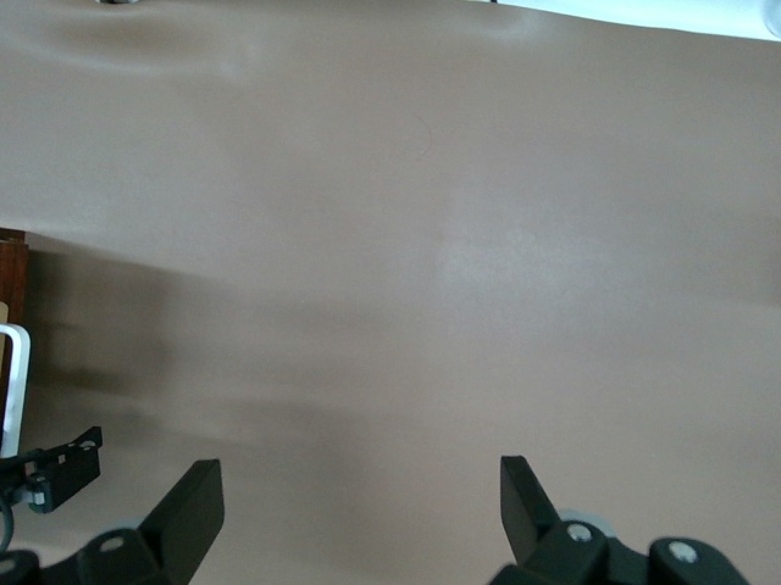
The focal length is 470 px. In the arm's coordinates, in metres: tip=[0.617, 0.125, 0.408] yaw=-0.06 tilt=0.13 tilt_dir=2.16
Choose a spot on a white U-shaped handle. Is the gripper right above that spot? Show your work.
White U-shaped handle: at (20, 338)
Going straight down, the gripper lands at: (408, 339)
Offset right in the image ≈ -0.294 m
Offset up in the image ≈ 0.026 m
Image right, in the arm's axes = (cos(yaw), sin(yaw)) = (cos(-0.06), sin(-0.06)) = (0.998, -0.060)
Image up, in the arm's axes = (-sin(yaw), cos(yaw)) = (0.060, 0.998)
Move = offset right × image right + offset up × image up = -0.294 × (0.998, -0.060) + 0.026 × (0.060, 0.998) = (-0.292, 0.044) m
Goal = tip + move = (0.617, 0.125) + (-0.292, 0.044) = (0.325, 0.169) m
Length of the move = √((-0.292)² + 0.044²) = 0.295 m
Lined up (within 0.02 m)? 0.295 ≥ 0.02, so no
